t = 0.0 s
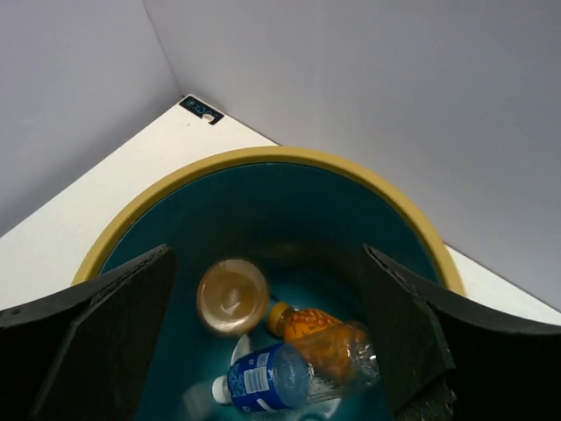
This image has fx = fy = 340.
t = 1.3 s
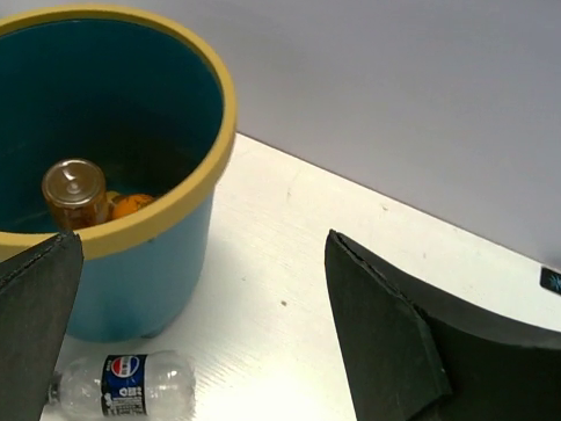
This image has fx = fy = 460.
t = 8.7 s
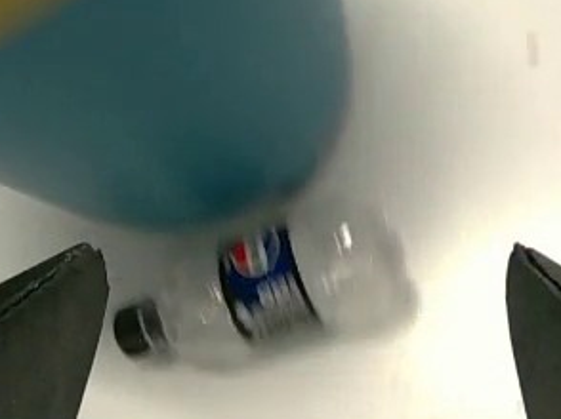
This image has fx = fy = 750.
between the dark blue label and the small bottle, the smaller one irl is the dark blue label.
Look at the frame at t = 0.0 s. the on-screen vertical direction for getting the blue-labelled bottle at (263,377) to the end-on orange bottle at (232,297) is up
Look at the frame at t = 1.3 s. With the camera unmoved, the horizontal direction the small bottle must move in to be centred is right.
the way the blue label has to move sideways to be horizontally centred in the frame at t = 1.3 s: right.
